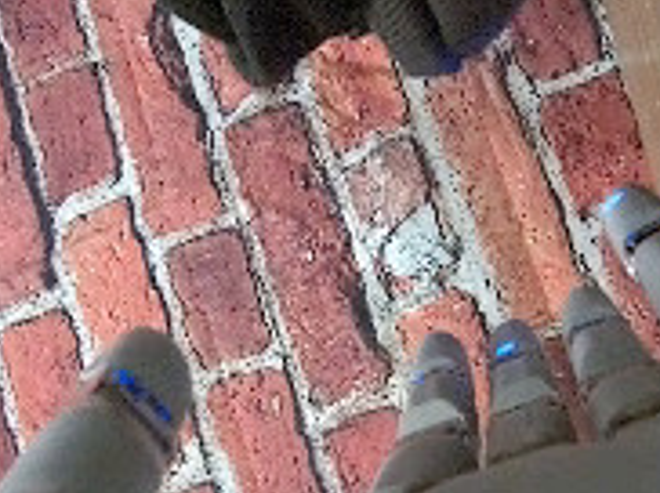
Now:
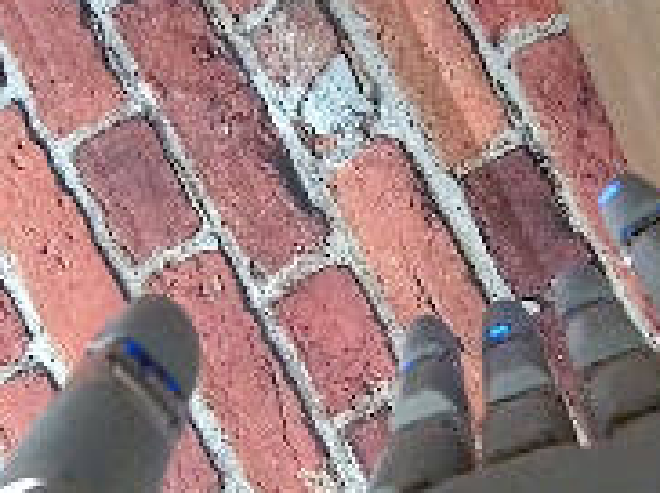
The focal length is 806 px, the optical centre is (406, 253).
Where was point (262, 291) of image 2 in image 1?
[317, 419]
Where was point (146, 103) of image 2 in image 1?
[241, 218]
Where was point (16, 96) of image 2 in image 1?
[127, 192]
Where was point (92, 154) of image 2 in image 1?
[183, 256]
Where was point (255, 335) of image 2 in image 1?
[303, 459]
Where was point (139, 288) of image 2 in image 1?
[202, 390]
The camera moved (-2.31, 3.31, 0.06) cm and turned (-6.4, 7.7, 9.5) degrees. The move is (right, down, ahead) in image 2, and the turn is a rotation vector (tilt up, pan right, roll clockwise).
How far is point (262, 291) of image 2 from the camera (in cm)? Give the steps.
In image 1: (317, 419)
Lens distortion: small, but non-square pixels can throw off triangulation
Depth by eye ≈ 53.1 cm
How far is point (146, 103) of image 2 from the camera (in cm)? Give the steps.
In image 1: (241, 218)
Lens distortion: small, but non-square pixels can throw off triangulation
Depth by eye ≈ 52.8 cm
